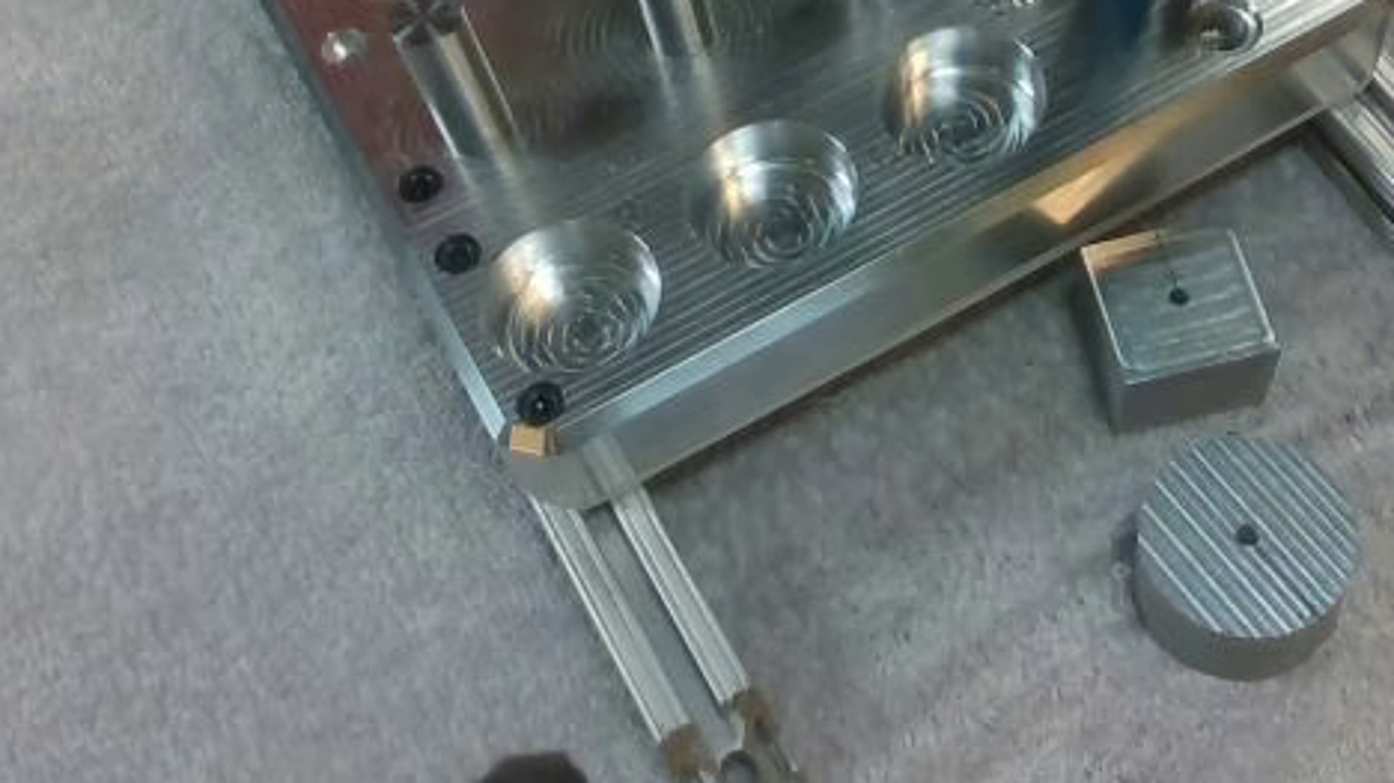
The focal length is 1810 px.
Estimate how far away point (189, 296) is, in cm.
48.2
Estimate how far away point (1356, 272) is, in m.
0.47
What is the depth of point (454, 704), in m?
0.42
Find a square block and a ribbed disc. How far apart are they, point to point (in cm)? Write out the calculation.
Square block: at (1178, 320), depth: about 43.5 cm
Ribbed disc: at (1240, 552), depth: about 40.7 cm
Offset in the image plane: about 5.3 cm
Depth offset = 43.5 - 40.7 = 2.8 cm
Straight-line distance = sqrt(offset in the image plane^2 + depth offset^2) = sqrt(5.3^2 + 2.8^2) = 6.0 cm
